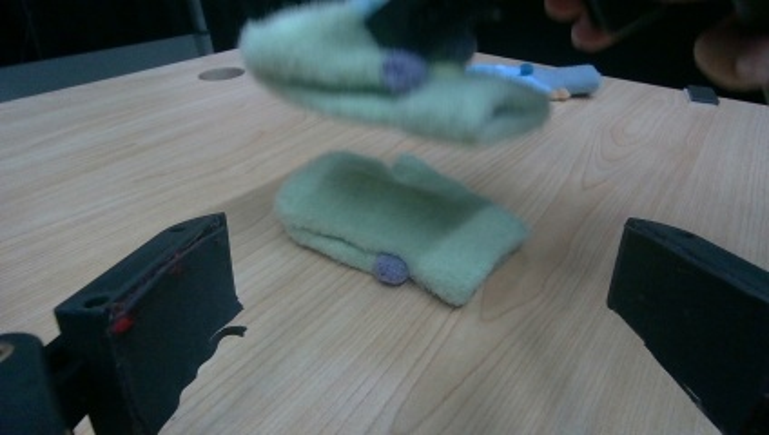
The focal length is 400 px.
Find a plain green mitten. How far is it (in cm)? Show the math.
Location: (374, 212)
Edges: (295, 172), (497, 264)
Apparent span = sqrt((497 - 295)**2 + (264 - 172)**2) = 222 px
Actual span ~ 10.9 cm
Distance from the camera = focal length * actual span / apparent span = 400 * 10.9 / 222 = 19.6 cm
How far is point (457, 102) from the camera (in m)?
0.136
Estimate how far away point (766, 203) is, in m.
0.227
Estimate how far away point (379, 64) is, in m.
0.136
